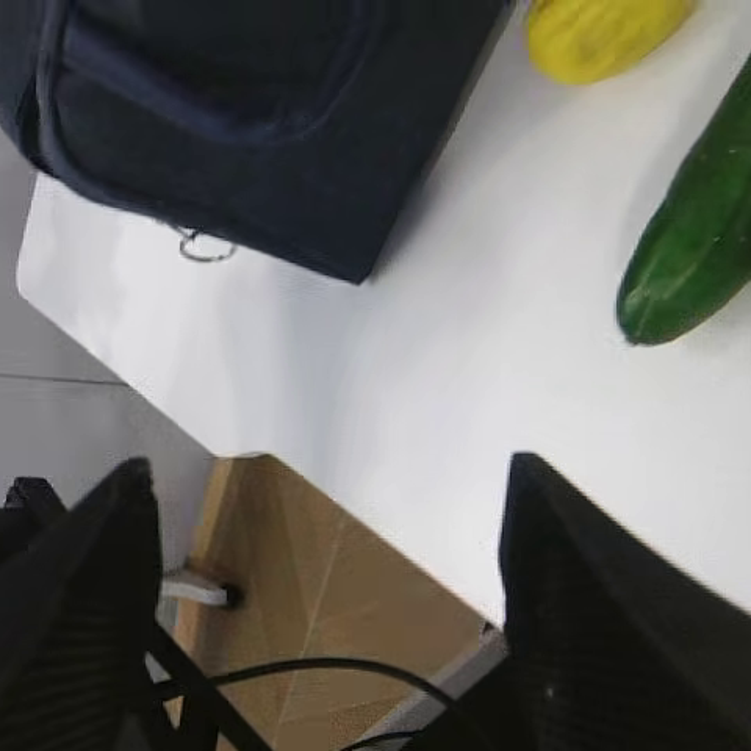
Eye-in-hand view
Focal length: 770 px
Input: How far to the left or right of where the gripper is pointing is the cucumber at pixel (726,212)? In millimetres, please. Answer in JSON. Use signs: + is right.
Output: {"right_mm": 130}
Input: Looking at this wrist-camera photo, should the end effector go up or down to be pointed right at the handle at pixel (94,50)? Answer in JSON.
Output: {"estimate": "up"}
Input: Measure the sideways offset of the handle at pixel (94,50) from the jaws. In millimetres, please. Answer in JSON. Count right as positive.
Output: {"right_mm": -70}
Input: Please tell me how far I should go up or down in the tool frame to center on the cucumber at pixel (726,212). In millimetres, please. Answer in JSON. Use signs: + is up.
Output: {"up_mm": 11}
